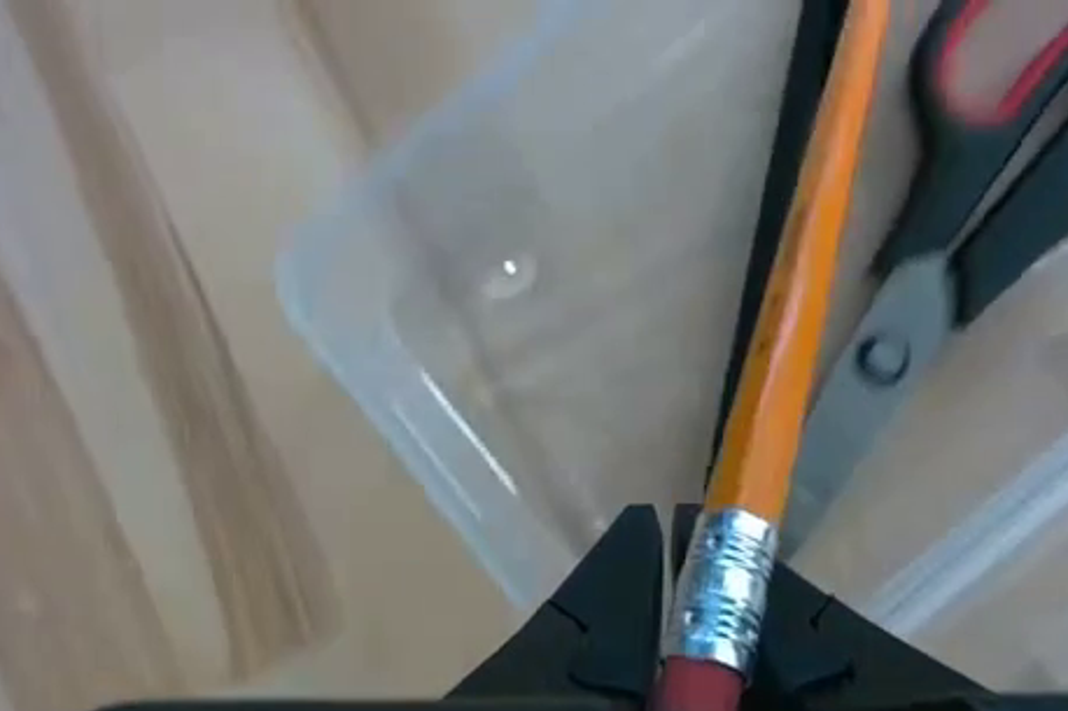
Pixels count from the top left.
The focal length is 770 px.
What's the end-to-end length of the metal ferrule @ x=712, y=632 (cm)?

about 1.5 centimeters

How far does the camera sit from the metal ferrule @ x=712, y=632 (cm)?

about 6.9 centimeters

